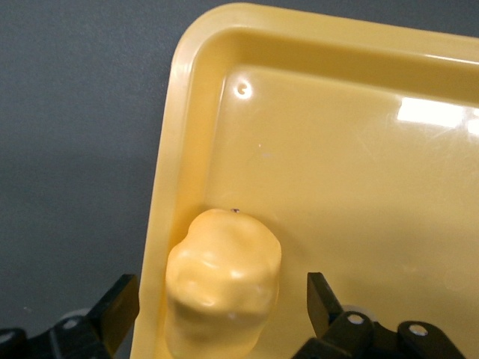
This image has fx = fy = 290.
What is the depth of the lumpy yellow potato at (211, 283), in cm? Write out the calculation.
True size ≈ 6.2 cm
Edge pixels: (165, 283), (278, 285)
Size in the image = √((278 − 165)² + (285 − 283)²) = 113 px
Distance from the camera = focal length × true size ÷ size in the image = 290 × 6.2 ÷ 113 = 15.9 cm
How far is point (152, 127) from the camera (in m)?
0.20
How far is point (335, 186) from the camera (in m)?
0.19
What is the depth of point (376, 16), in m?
0.17
